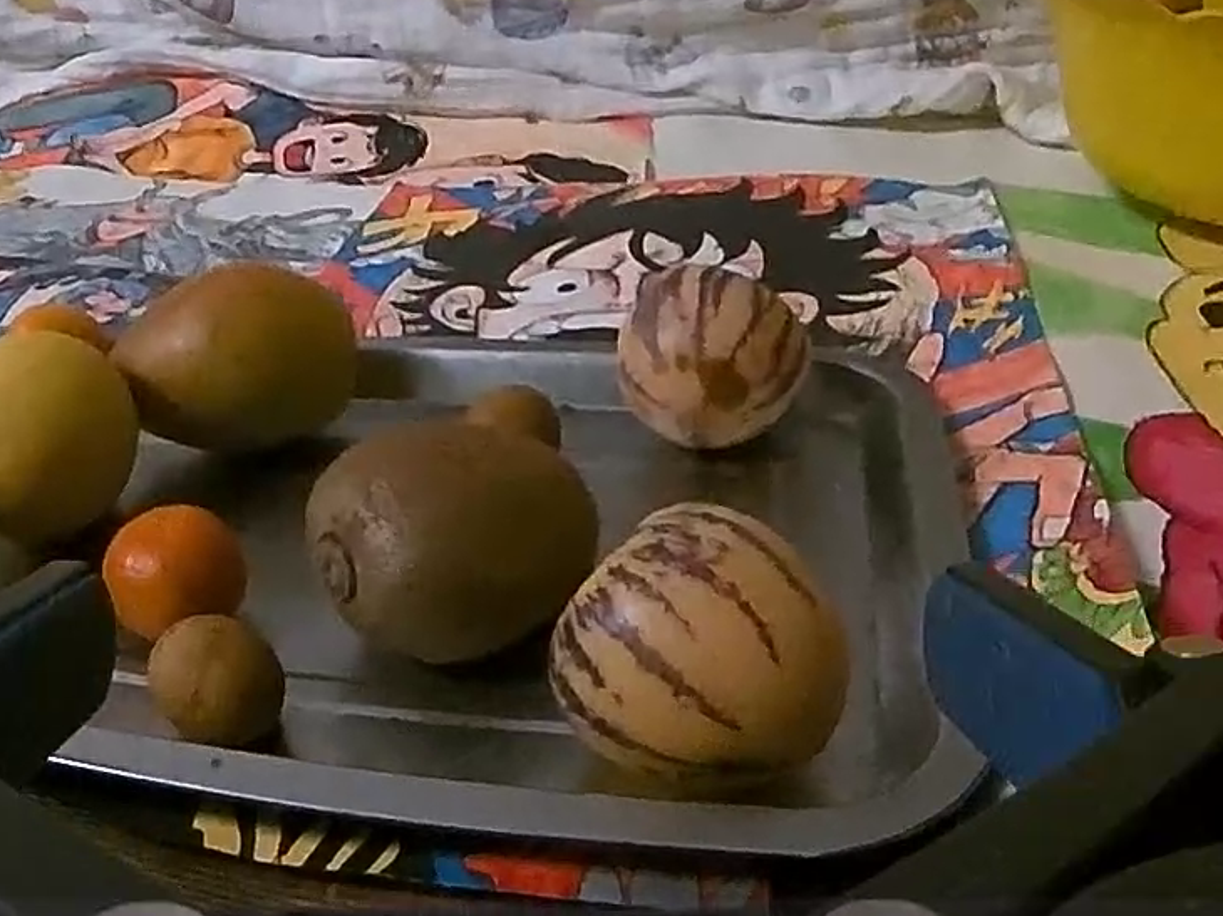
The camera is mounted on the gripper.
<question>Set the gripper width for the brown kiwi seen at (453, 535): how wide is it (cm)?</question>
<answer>6.0 centimeters.</answer>
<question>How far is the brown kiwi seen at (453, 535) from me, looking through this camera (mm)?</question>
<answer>256 millimeters.</answer>
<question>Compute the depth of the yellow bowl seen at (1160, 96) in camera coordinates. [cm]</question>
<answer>42.7 centimeters.</answer>
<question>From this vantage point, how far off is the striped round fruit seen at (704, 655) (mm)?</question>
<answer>203 millimeters.</answer>
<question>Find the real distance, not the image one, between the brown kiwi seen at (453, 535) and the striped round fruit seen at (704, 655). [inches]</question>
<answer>2.8 inches.</answer>
